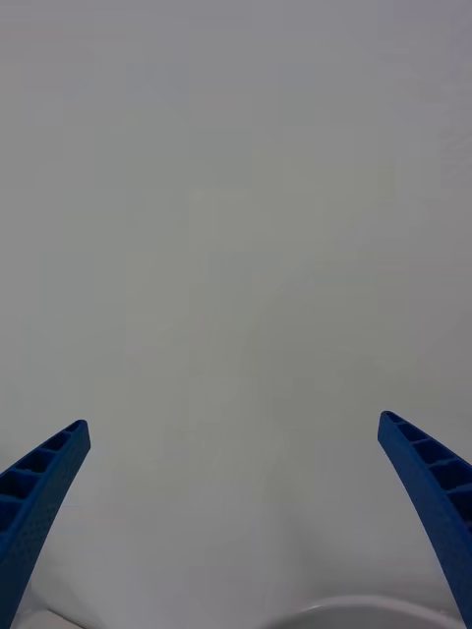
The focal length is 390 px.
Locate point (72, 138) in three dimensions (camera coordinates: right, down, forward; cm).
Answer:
(-11.5, -12.6, 27.1)

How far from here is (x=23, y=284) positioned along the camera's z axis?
31.7 cm

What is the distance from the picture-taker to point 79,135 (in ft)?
0.883

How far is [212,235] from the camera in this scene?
23.6 cm

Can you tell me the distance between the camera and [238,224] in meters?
0.229

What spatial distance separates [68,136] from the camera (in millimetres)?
275

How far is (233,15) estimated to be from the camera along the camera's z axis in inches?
8.61

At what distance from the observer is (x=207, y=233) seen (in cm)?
23.7

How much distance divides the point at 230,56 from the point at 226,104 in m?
0.027

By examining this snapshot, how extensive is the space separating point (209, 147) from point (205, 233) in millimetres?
51

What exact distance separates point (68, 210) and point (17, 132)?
3.26 inches

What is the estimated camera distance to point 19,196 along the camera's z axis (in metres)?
0.306

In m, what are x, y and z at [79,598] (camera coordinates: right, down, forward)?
(-0.138, 0.251, 0.339)

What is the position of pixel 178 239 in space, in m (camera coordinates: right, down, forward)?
(-0.036, -0.049, 0.248)

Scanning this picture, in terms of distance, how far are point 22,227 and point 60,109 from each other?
0.096m

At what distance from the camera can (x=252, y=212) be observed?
0.747 feet
